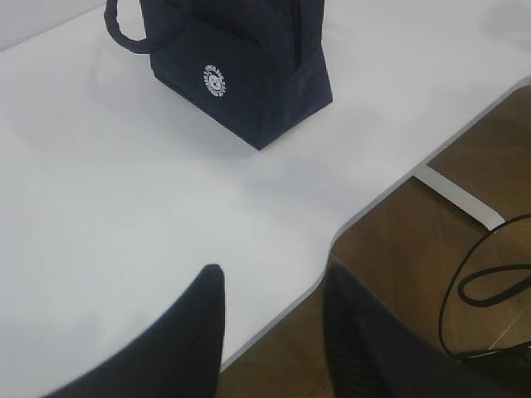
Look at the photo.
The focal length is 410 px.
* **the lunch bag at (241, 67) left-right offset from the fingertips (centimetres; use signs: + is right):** -2.8
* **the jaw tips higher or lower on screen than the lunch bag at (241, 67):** lower
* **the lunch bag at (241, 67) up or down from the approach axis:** up
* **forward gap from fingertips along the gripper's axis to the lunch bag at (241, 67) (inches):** 12.3
